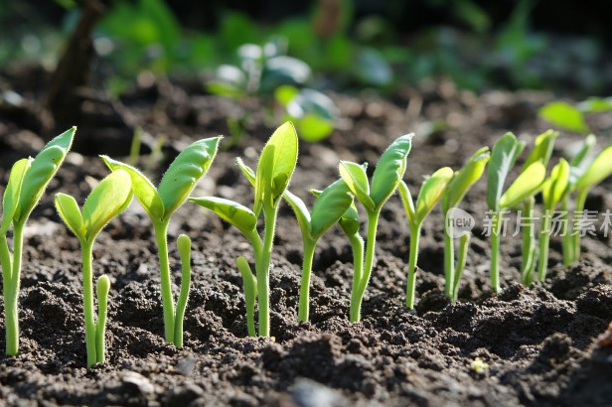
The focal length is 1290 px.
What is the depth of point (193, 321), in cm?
51.2
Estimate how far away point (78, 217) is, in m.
0.455
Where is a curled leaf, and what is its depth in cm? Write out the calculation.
Location: (186, 173)
Edge pixels: (163, 216), (212, 137)
Span in pixels = √((212 − 163)² + (216 − 137)²) = 93 px
True span ≈ 3.3 cm
Depth = focal length × true span ÷ span in pixels = 1290 × 3.3 ÷ 93 = 45.8 cm
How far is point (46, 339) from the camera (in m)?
0.497
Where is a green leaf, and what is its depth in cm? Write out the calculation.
Location: (42, 174)
Edge pixels: (14, 221), (73, 127)
Span in pixels = √((73 − 14)² + (221 − 127)²) = 111 px
True span ≈ 3.9 cm
Depth = focal length × true span ÷ span in pixels = 1290 × 3.9 ÷ 111 = 45.3 cm
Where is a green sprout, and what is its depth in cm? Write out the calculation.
Location: (15, 218)
Edge pixels: (7, 353), (65, 131)
Span in pixels = √((65 − 7)² + (353 − 131)²) = 229 px
True span ≈ 8.1 cm
Depth = focal length × true span ÷ span in pixels = 1290 × 8.1 ÷ 229 = 45.6 cm
